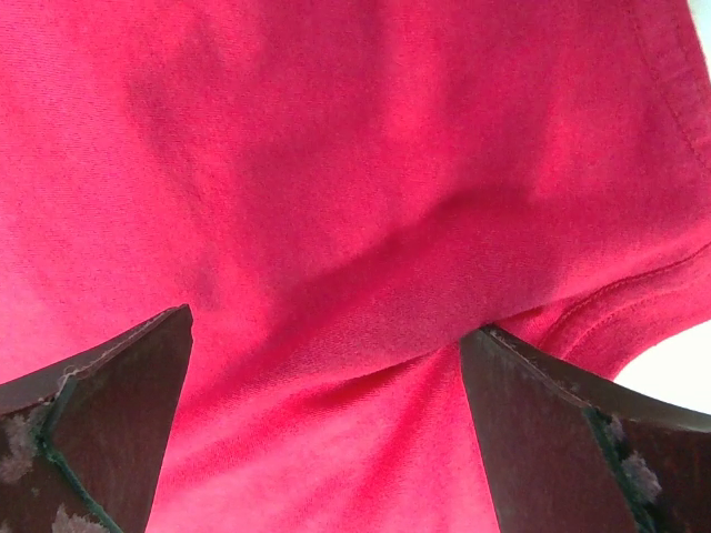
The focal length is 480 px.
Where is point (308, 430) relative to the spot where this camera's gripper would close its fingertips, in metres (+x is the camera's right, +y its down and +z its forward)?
(-0.006, 0.038, 0.013)

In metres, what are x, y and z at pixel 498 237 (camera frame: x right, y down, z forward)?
(0.038, -0.008, 0.129)

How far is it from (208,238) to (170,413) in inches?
2.03

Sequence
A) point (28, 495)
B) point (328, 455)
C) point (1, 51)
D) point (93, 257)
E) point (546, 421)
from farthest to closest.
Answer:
1. point (328, 455)
2. point (93, 257)
3. point (1, 51)
4. point (546, 421)
5. point (28, 495)

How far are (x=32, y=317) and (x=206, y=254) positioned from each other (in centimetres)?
7.1

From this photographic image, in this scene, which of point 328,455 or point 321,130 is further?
point 328,455

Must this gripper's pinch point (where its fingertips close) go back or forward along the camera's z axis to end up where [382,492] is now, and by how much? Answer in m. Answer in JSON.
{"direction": "forward", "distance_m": 0.026}

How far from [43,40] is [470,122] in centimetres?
11.5

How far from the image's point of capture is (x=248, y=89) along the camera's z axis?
0.412 ft

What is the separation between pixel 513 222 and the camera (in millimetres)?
129

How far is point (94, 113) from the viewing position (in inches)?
5.15

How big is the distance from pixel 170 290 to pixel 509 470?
11.0 centimetres

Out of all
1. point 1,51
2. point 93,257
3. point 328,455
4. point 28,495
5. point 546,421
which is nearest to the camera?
point 28,495

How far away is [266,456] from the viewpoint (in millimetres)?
169

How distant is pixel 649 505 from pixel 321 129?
0.10 metres

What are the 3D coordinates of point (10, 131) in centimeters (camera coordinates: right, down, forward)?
(-10.1, -3.9, 13.5)

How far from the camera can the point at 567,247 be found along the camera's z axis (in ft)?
0.42

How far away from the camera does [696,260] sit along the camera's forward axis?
0.420ft

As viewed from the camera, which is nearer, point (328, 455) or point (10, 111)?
point (10, 111)

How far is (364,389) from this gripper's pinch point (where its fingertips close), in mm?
26

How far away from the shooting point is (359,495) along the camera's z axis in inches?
7.02

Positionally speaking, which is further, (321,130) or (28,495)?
(321,130)

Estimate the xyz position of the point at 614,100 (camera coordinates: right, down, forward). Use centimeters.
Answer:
(6.3, -4.1, 12.0)

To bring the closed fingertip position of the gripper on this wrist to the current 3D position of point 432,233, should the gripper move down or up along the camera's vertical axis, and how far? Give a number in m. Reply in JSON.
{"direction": "up", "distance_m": 0.027}

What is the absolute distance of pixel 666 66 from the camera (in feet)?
0.38

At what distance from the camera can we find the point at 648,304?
13.7cm

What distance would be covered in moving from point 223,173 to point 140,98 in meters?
0.03
